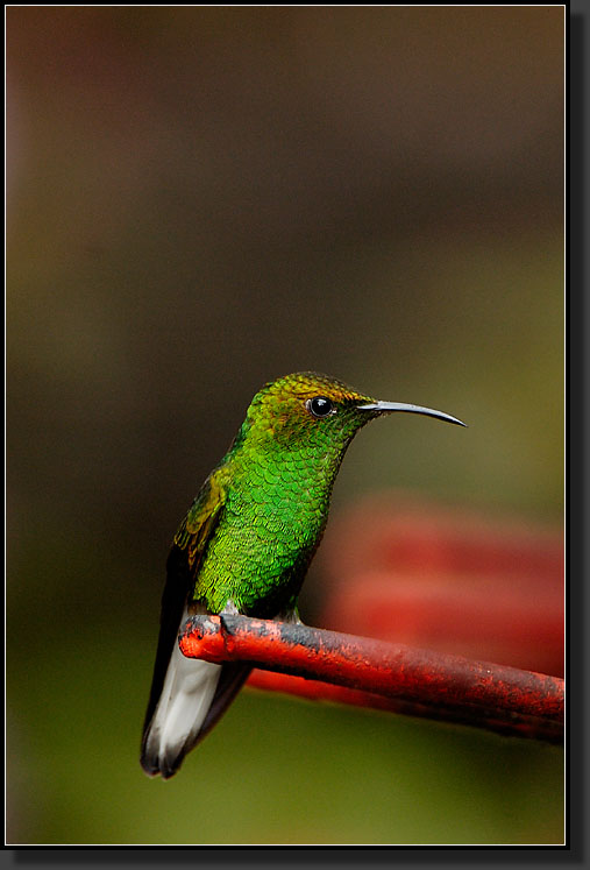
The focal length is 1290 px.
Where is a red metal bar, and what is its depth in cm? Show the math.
Pixel: (385, 672)
Endpoints: (186, 630), (560, 714)
Span in the image = √((560 - 186)² + (714 - 630)²) = 383 px
Physical span ≈ 5.0 cm
Distance = focal length · physical span / span in the image = 1290 · 5.0 / 383 = 16.8 cm
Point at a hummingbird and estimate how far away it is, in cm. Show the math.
Pixel: (249, 543)
Endpoints: (144, 770), (329, 379)
Span in the image = √((329 - 144)² + (770 - 379)²) = 433 px
Physical span ≈ 6.7 cm
Distance = focal length · physical span / span in the image = 1290 · 6.7 / 433 = 20.0 cm
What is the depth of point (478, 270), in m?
0.238
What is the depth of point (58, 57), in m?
0.228
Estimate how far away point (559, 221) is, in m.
0.228
